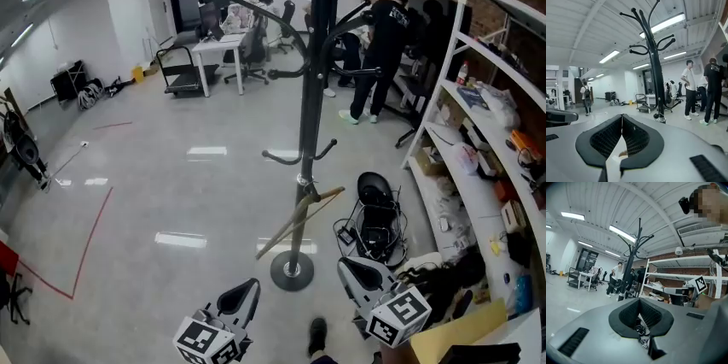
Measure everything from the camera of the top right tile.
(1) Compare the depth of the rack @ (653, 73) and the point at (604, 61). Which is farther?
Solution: point at (604, 61)
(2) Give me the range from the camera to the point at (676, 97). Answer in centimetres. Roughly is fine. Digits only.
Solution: 422
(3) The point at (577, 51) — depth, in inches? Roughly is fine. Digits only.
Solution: 79
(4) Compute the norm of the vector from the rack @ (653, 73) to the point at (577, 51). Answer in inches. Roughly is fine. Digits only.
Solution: 129
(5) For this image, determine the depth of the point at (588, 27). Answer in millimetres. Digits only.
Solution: 1174
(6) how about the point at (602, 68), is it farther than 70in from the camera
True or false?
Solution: true
